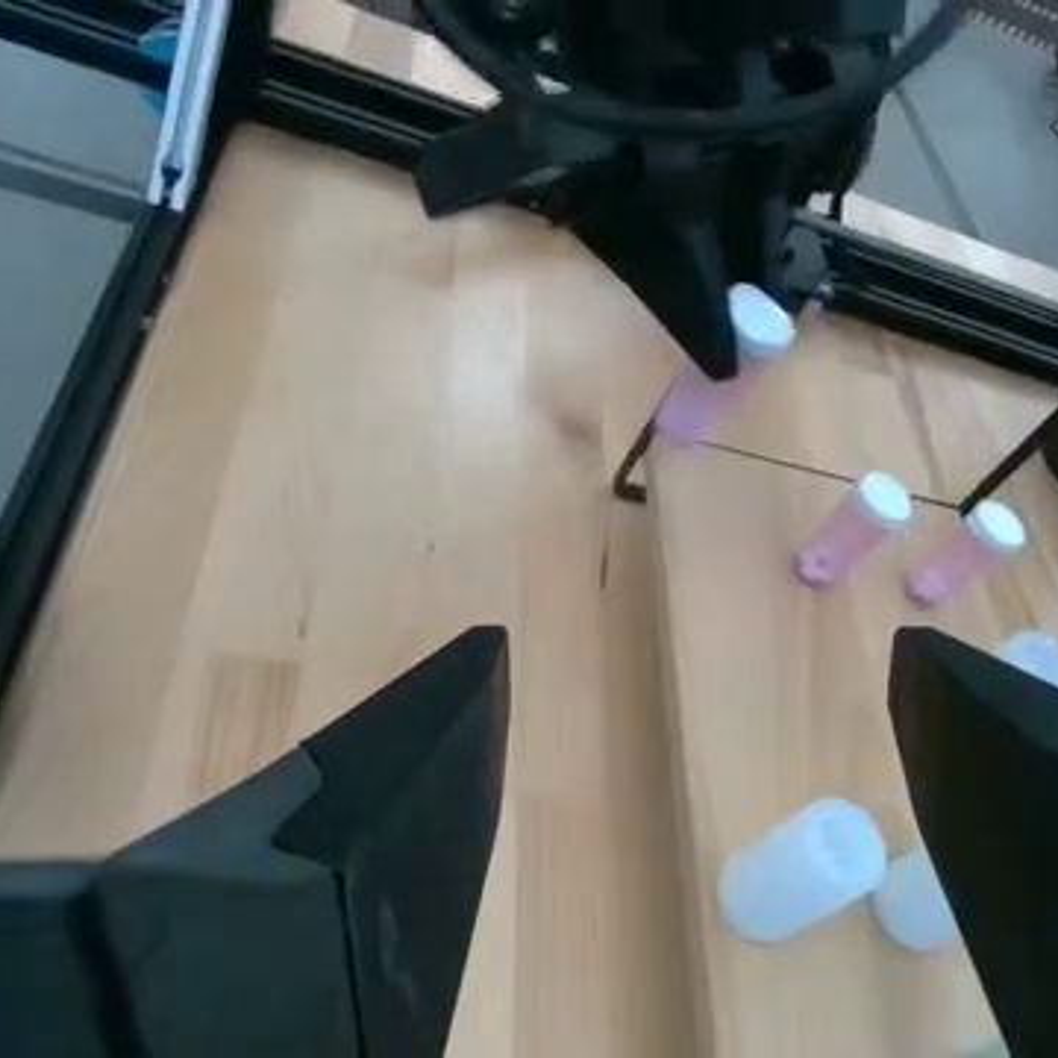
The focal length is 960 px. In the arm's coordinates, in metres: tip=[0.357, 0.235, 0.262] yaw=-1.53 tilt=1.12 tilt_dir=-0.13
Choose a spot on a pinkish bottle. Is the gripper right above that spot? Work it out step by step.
Pinkish bottle: at (871, 515)
Where the gripper would land: below the picture
Offset right in the picture ≈ 0.183 m
Offset up in the picture ≈ 0.234 m
Picture right, in the arm's axes = (cos(yaw), sin(yaw)) = (cos(-1.53), sin(-1.53)) = (0.041, -0.999)
Picture up, in the arm's axes = (-sin(yaw), cos(yaw)) = (0.999, 0.041)
Move = offset right × picture right + offset up × picture up = 0.183 × (0.041, -0.999) + 0.234 × (0.999, 0.041) = (0.241, -0.173) m
Goal = tip + move = (0.357, 0.235) + (0.241, -0.173) = (0.598, 0.062) m
Length of the move = √(0.241² + (-0.173)²) = 0.297 m
Lined up (within 0.02 m)? 0.297 ≥ 0.02, so no
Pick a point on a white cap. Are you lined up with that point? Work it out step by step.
White cap: at (759, 318)
Where the gripper would land: below the picture
Offset right in the picture ≈ 0.078 m
Offset up in the picture ≈ 0.213 m
Picture right, in the arm's axes = (cos(yaw), sin(yaw)) = (cos(-1.53), sin(-1.53)) = (0.041, -0.999)
Picture up, in the arm's axes = (-sin(yaw), cos(yaw)) = (0.999, 0.041)
Move = offset right × picture right + offset up × picture up = 0.078 × (0.041, -0.999) + 0.213 × (0.999, 0.041) = (0.216, -0.069) m
Goal = tip + move = (0.357, 0.235) + (0.216, -0.069) = (0.573, 0.166) m
Length of the move = √(0.216² + (-0.069)²) = 0.227 m
Lined up (within 0.02 m)? 0.227 ≥ 0.02, so no
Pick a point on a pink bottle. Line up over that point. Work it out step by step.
Pink bottle: at (988, 539)
Where the gripper would land: below the picture
Offset right in the picture ≈ 0.251 m
Offset up in the picture ≈ 0.243 m
Picture right, in the arm's axes = (cos(yaw), sin(yaw)) = (cos(-1.53), sin(-1.53)) = (0.041, -0.999)
Picture up, in the arm's axes = (-sin(yaw), cos(yaw)) = (0.999, 0.041)
Move = offset right × picture right + offset up × picture up = 0.251 × (0.041, -0.999) + 0.243 × (0.999, 0.041) = (0.253, -0.241) m
Goal = tip + move = (0.357, 0.235) + (0.253, -0.241) = (0.610, -0.006) m
Length of the move = √(0.253² + (-0.241)²) = 0.349 m
Lined up already (within 0.02 m)? 0.349 ≥ 0.02, so no
